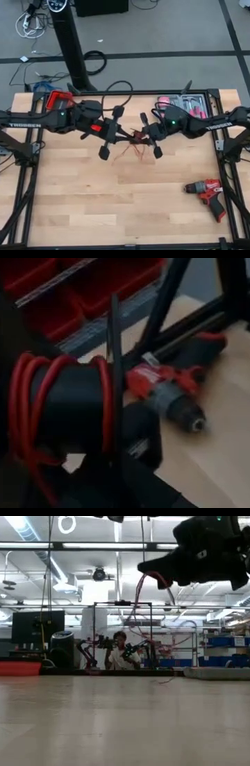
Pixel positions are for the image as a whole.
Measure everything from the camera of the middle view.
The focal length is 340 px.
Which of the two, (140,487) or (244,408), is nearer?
(140,487)

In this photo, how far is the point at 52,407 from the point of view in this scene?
0.357 feet

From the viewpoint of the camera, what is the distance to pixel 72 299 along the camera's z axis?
6.255 feet

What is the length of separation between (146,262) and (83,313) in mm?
504

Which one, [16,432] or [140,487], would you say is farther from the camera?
[16,432]

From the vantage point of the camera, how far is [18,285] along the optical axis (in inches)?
67.53

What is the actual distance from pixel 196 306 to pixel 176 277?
18.0 centimetres

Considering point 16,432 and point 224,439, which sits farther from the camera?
point 224,439

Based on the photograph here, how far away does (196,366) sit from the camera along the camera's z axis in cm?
54.1

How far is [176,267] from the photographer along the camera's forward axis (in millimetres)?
556

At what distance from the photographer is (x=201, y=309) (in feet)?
2.262

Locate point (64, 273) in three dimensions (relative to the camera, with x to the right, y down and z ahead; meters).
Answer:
(-0.329, -0.582, 1.814)

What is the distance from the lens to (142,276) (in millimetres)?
1999

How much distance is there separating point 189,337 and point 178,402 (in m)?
0.198

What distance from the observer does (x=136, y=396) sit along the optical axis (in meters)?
0.548

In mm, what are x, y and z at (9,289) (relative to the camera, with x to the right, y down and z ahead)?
(-593, -474, 1697)

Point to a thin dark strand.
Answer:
(111, 354)

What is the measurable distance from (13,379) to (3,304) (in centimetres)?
2.7
